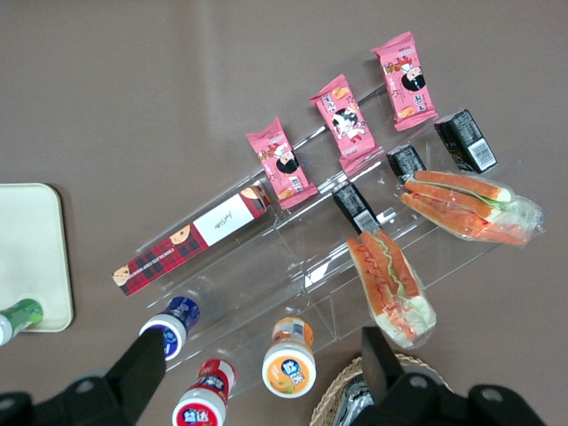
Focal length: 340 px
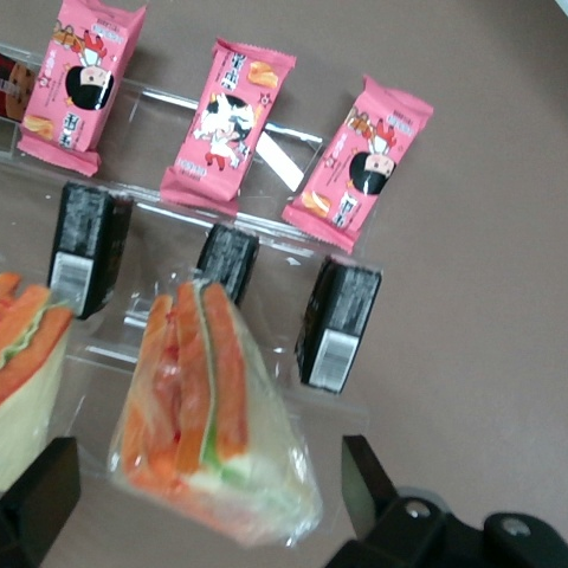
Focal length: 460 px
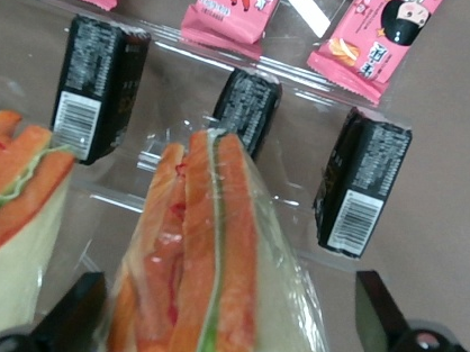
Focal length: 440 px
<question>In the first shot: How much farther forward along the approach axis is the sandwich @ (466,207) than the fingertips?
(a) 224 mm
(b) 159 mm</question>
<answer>(b) 159 mm</answer>
